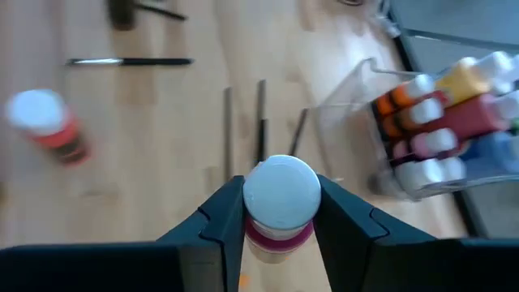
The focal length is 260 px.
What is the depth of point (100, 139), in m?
0.27
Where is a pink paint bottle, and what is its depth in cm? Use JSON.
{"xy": [480, 117], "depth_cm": 30.6}
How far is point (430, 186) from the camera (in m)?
0.30
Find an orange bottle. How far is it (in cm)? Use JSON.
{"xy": [406, 94], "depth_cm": 34.9}
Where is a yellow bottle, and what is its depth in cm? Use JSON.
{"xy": [465, 82], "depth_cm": 31.4}
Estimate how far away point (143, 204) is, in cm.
26.6
